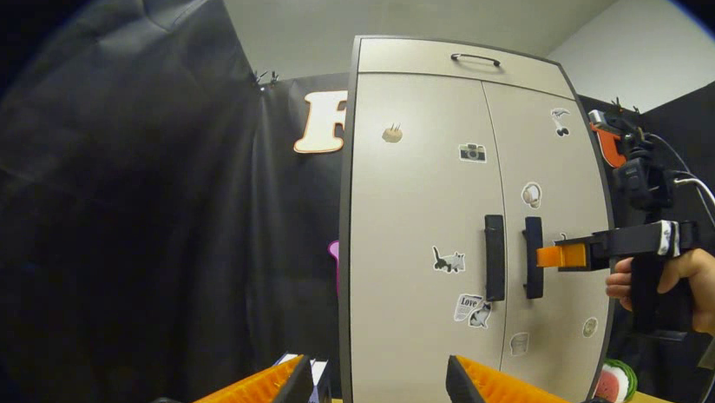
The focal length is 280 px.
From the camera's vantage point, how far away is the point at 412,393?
1.122 ft

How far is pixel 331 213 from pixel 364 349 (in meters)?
0.565

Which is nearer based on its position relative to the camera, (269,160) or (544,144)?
(544,144)

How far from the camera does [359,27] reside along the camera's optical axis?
1868 millimetres

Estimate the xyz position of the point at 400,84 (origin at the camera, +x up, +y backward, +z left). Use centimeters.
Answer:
(25.9, -49.1, -7.7)

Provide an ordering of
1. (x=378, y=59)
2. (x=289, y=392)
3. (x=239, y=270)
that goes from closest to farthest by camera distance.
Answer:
1. (x=289, y=392)
2. (x=378, y=59)
3. (x=239, y=270)

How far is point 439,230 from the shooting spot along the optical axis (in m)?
0.405

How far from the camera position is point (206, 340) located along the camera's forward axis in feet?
1.925

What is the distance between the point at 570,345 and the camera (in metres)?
0.327

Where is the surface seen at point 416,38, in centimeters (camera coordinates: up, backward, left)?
(44.4, -54.2, -12.6)

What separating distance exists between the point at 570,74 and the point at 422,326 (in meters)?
2.597

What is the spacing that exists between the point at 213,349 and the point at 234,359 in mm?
115

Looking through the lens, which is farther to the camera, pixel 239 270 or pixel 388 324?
pixel 239 270

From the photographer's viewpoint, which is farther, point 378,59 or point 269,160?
point 269,160

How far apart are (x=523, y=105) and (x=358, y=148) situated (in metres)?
0.353

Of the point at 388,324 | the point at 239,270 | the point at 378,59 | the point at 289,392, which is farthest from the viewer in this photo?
the point at 239,270

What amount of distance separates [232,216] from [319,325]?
478 mm

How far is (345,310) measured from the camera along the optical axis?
0.382 m

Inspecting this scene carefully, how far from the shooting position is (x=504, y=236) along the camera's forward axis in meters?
0.361

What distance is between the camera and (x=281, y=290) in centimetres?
82.5

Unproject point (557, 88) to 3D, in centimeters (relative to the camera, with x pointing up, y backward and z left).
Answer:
(32.6, -47.5, -45.0)

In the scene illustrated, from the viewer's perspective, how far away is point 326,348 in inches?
30.29

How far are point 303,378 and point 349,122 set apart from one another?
0.438m
